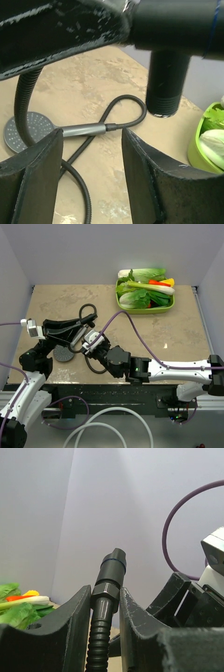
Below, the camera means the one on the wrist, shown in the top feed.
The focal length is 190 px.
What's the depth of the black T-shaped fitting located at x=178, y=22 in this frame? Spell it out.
eight centimetres
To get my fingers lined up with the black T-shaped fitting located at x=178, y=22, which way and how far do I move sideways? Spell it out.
four centimetres right
